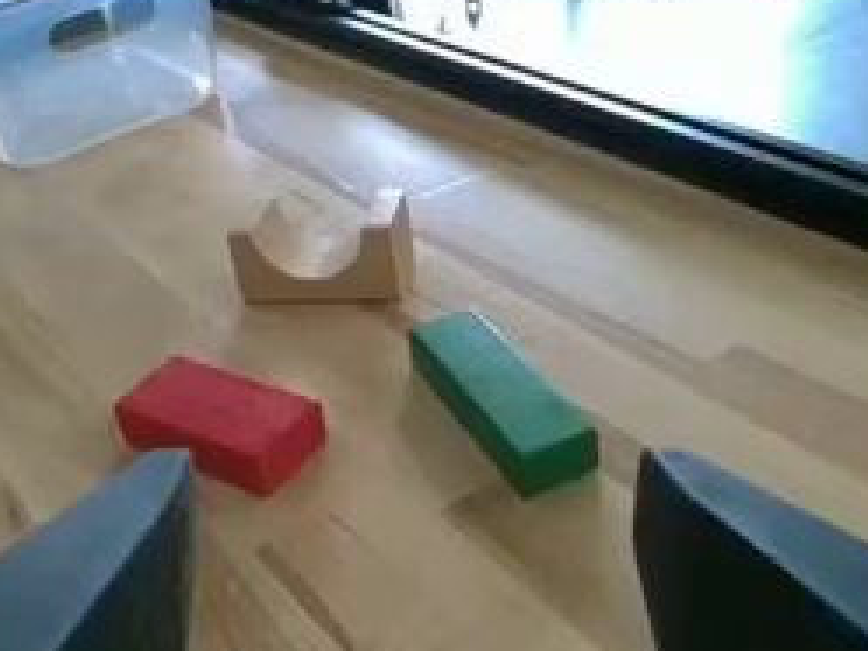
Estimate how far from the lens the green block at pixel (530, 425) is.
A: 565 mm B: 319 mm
B: 319 mm

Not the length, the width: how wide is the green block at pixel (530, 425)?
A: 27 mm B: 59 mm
A: 27 mm

